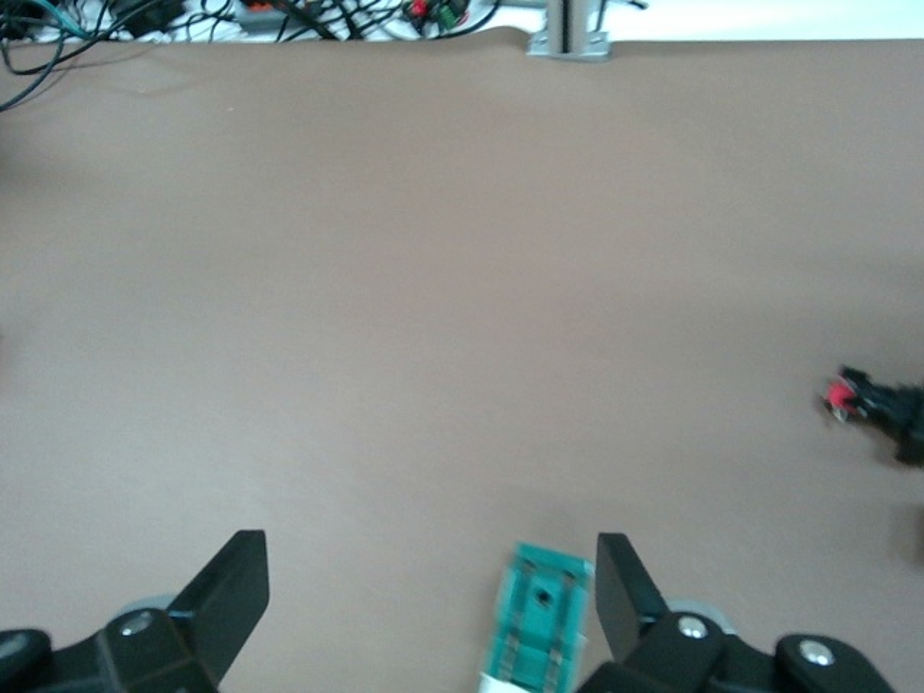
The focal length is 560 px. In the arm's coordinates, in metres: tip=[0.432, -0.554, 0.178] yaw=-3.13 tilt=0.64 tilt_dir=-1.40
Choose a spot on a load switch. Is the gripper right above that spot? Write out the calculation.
Load switch: pixel (542, 622)
Spot straight below the gripper: (492, 624)
Gap right in the image: about 0.029 m
Gap up in the image: about -0.004 m
Image right, in the arm's axes = (cos(yaw), sin(yaw)) = (cos(-3.13), sin(-3.13)) = (-1.000, -0.012)
Image up, in the arm's axes = (-sin(yaw), cos(yaw)) = (0.012, -1.000)
Move = gap right * image right + gap up * image up = 0.029 * (-1.000, -0.012) + (-0.004) * (0.012, -1.000) = (-0.029, 0.004) m
Target = tip + move = (0.432, -0.554) + (-0.029, 0.004) = (0.403, -0.550) m
Length of the move = sqrt((-0.029)^2 + 0.004^2) = 0.029 m
Lined up (within 0.02 m)? 0.029 >= 0.02, so no
